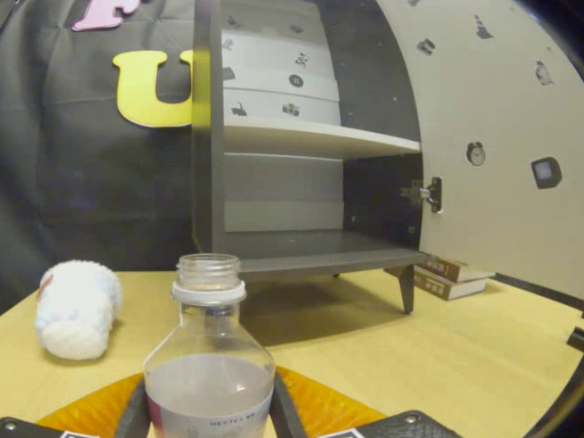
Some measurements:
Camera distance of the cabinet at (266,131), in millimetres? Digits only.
394
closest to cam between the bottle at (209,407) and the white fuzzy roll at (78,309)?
bottle
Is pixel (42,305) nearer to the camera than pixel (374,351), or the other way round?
pixel (42,305)
